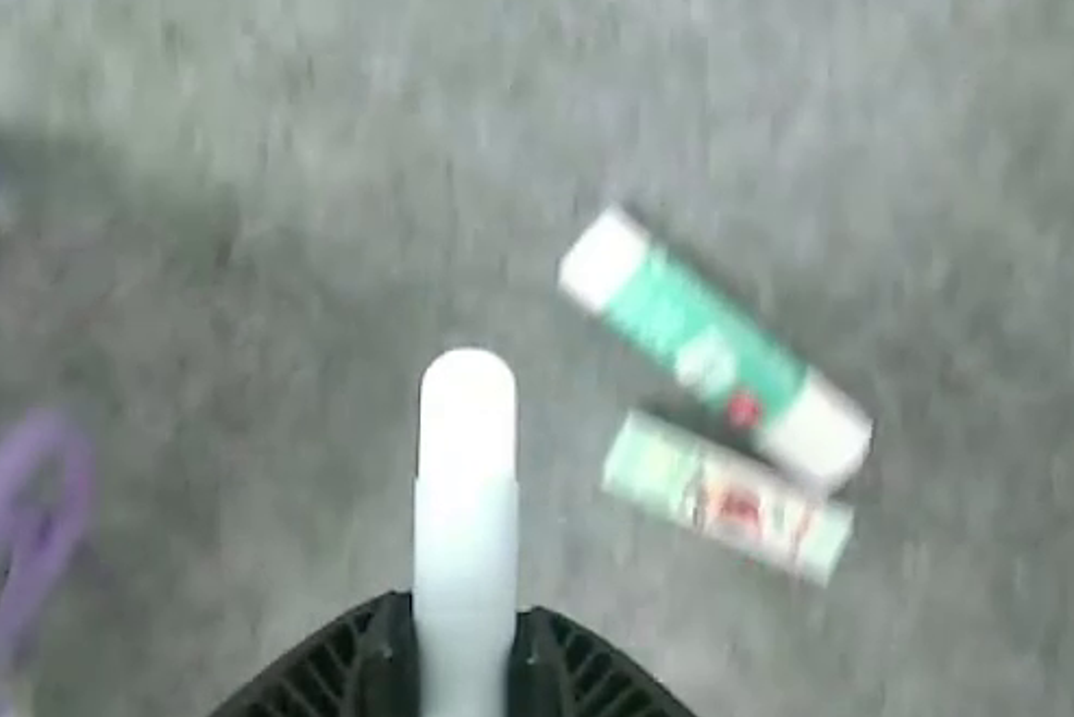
Turning the picture a quarter turn counterclockwise, is the green-and-white glue stick at <811, 430> then below or above the white stick at <467, 493>? Answer: above
Judging sizes from this photo as if everything were the same distance away, would you overestimate or underestimate the size of the green-and-white glue stick at <811, 430> relative to the white stick at <467, 493>? Answer: underestimate
From the viewpoint of someone looking back toward the camera, is the green-and-white glue stick at <811, 430> on their left or right? Answer: left
